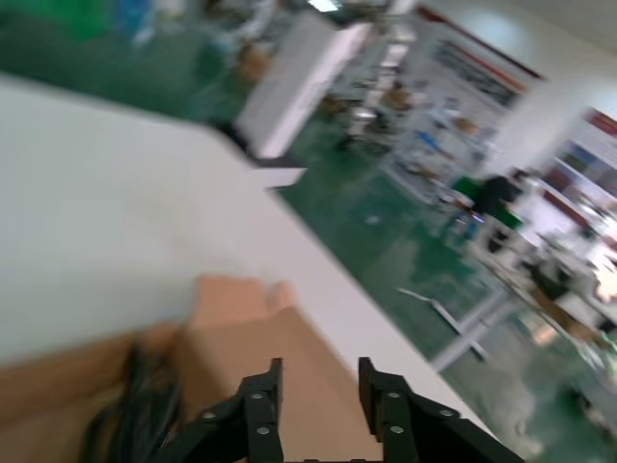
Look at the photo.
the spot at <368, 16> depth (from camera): 7.0 feet
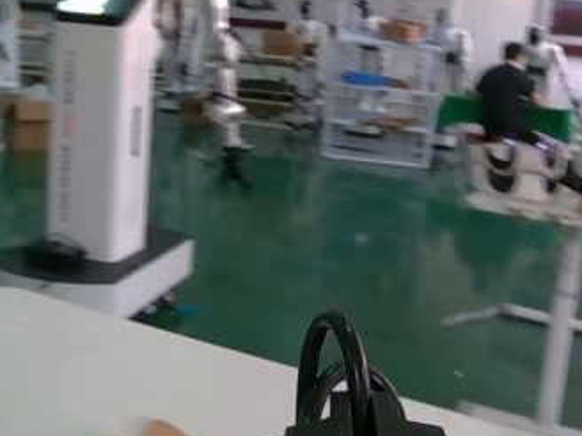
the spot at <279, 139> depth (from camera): 22.8 feet
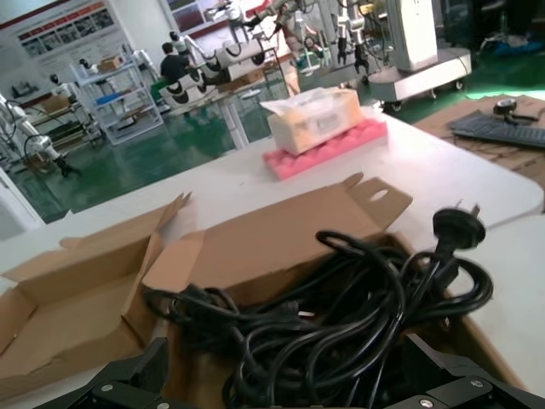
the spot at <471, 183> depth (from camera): 1.4 feet
